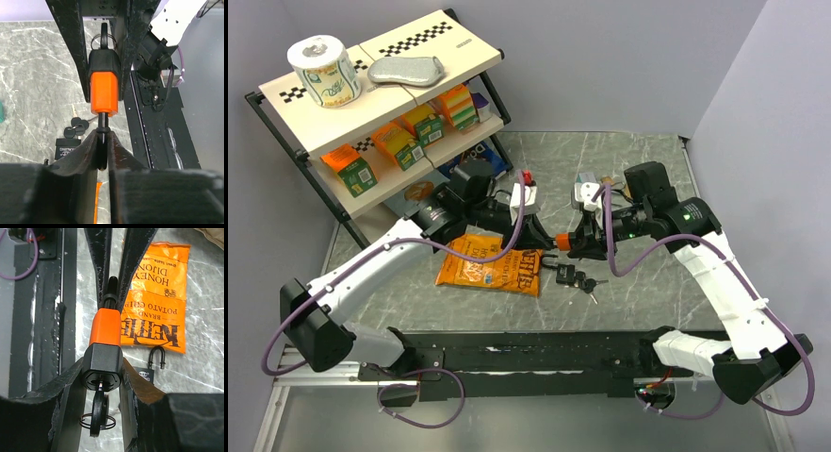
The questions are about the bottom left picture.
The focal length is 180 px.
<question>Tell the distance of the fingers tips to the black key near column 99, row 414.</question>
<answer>Around 2.2 inches.</answer>
